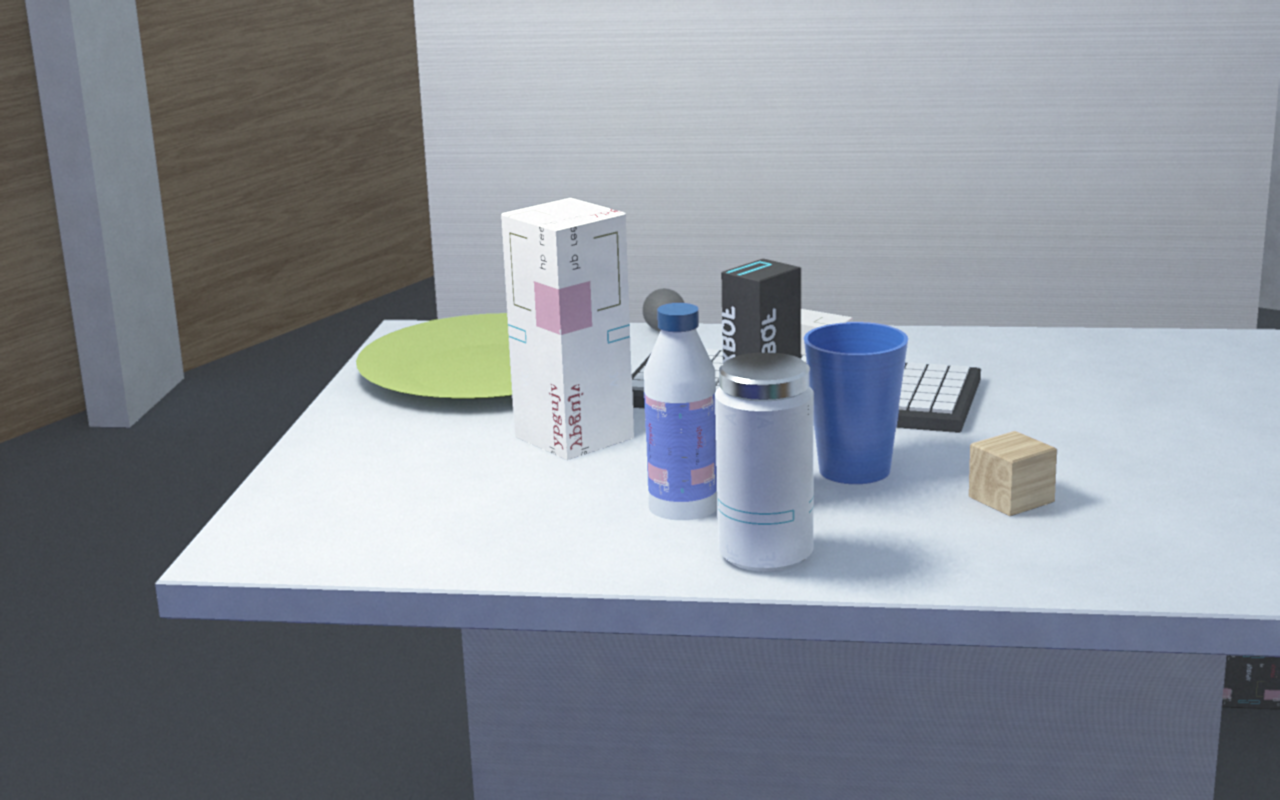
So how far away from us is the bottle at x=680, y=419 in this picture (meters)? Roughly 1.30 meters.
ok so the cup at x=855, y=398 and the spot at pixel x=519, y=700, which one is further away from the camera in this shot The spot at pixel x=519, y=700, it's more distant.
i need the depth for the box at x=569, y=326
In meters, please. 1.41 meters, roughly.
